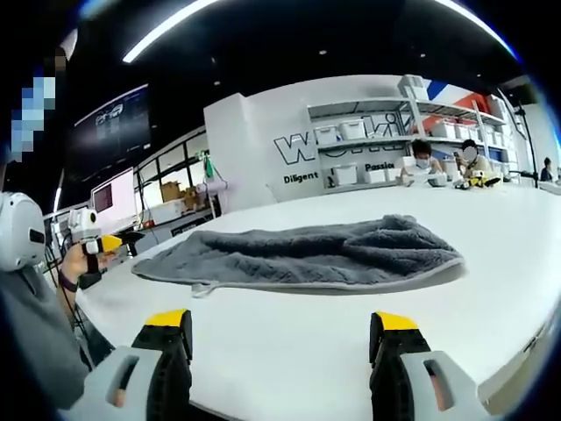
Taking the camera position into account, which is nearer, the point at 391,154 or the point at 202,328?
the point at 202,328

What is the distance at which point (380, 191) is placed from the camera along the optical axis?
0.885m

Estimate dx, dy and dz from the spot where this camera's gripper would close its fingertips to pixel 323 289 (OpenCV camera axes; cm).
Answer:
(3.5, 1.5, 6.7)

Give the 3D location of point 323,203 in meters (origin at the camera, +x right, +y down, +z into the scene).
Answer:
(0.189, -0.102, 0.810)

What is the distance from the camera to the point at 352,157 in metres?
2.521

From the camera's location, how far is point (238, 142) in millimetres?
2612

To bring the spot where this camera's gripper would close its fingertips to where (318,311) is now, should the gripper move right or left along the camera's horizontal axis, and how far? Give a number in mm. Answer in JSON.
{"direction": "right", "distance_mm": 24}

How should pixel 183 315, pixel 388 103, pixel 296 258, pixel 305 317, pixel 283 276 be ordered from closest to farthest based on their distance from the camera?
pixel 183 315
pixel 305 317
pixel 283 276
pixel 296 258
pixel 388 103

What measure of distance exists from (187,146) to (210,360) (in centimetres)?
433.8

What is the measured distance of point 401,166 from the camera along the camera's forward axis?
1.949 meters

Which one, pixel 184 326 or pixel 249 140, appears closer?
pixel 184 326

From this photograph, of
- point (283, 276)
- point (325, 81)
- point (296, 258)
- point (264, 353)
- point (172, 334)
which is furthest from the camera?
point (325, 81)

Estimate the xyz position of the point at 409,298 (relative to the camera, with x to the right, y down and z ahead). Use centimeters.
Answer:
(12.2, 6.8, 13.6)

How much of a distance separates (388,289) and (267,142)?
293.7 centimetres

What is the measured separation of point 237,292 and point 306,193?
272.1 centimetres

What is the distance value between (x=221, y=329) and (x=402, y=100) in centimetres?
283.9

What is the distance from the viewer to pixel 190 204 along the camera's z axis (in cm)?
268.9

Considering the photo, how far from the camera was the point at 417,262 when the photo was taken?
159 millimetres

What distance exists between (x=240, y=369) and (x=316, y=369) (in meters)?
0.055

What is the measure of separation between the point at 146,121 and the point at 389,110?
3072 millimetres

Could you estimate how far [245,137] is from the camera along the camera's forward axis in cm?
257.6

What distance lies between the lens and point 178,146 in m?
3.496

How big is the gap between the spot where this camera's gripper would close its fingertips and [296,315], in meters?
0.045

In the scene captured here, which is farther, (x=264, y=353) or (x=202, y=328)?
(x=202, y=328)

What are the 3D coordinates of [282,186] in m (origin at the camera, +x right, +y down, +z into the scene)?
(0.017, -0.636, 2.873)

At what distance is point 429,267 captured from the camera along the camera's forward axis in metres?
0.147

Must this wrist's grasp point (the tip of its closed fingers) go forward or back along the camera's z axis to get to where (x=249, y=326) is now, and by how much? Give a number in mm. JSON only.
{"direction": "forward", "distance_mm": 29}
